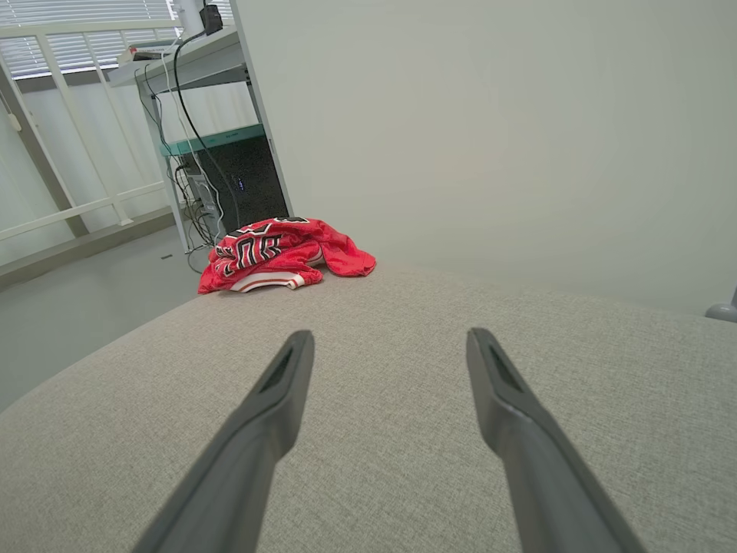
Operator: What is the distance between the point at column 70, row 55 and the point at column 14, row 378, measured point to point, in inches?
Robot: ~68.0 inches
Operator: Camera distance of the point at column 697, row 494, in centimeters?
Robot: ~17.4 centimeters
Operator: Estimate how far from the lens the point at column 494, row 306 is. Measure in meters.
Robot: ~0.372 meters
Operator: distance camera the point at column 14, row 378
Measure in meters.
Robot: ~1.225 meters
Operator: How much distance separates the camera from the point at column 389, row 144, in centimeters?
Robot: ~75.3 centimeters
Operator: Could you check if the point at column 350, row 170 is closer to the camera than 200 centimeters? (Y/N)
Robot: Y
